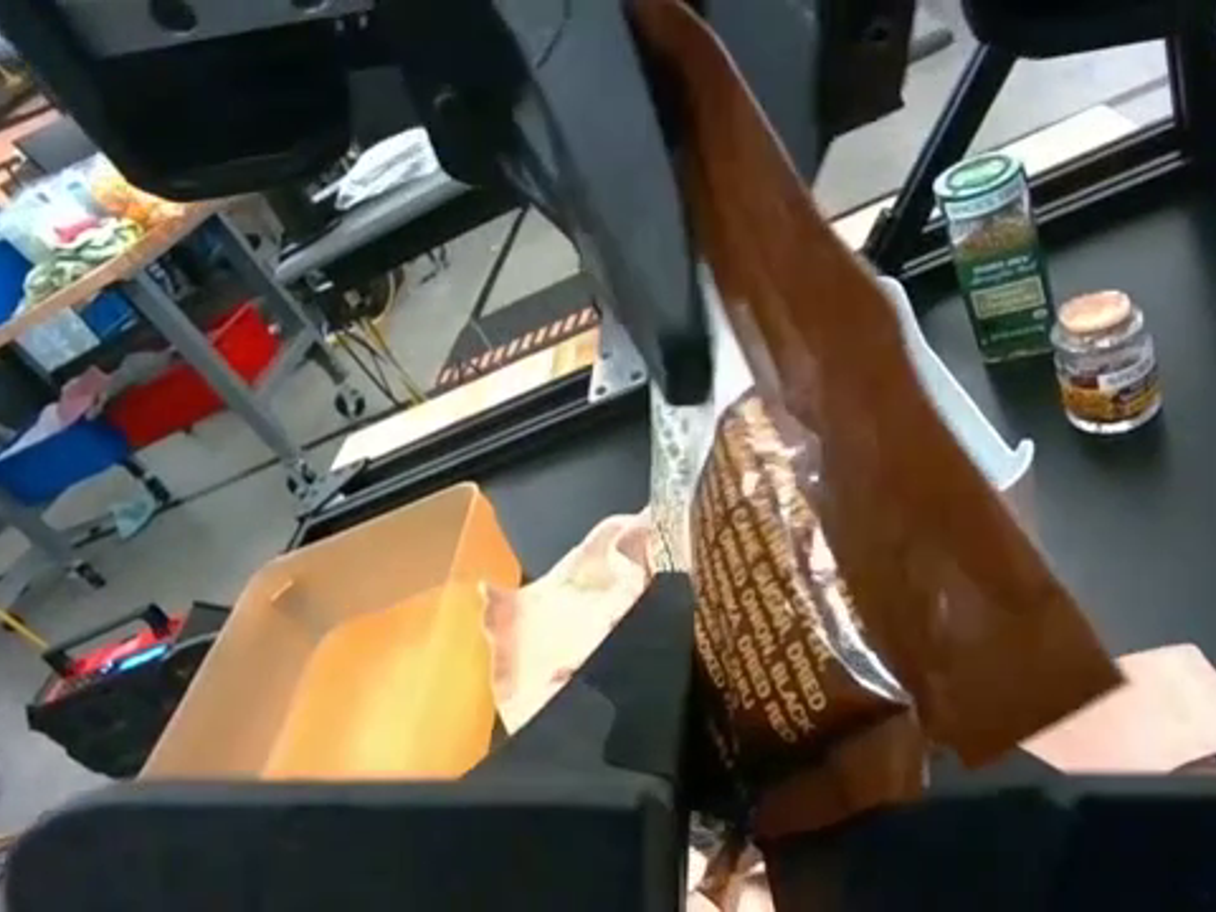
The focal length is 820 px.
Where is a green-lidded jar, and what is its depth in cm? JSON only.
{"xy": [984, 198], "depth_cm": 42.2}
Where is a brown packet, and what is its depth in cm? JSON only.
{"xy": [951, 654], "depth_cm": 5.5}
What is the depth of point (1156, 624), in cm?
31.4
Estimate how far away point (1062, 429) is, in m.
0.41
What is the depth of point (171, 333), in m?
2.74
